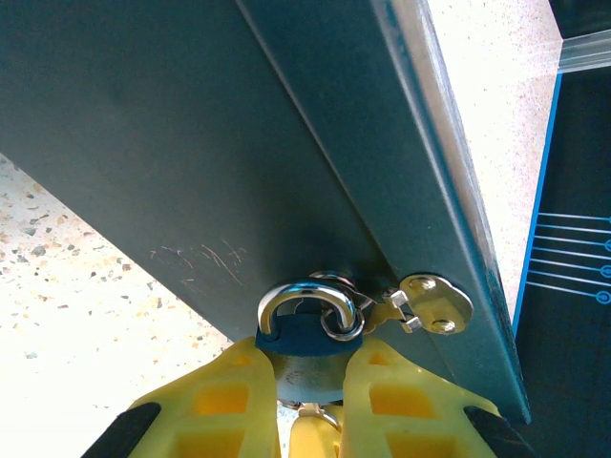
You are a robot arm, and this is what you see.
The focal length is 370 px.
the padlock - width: 2.3 cm
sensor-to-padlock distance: 8.0 cm
